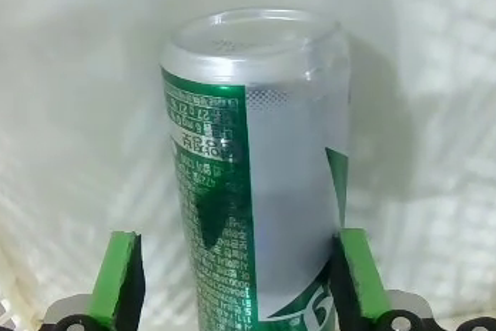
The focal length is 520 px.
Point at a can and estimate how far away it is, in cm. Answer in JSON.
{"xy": [255, 79], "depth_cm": 12.0}
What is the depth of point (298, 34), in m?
0.135
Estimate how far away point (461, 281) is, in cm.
19.2
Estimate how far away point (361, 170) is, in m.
0.180
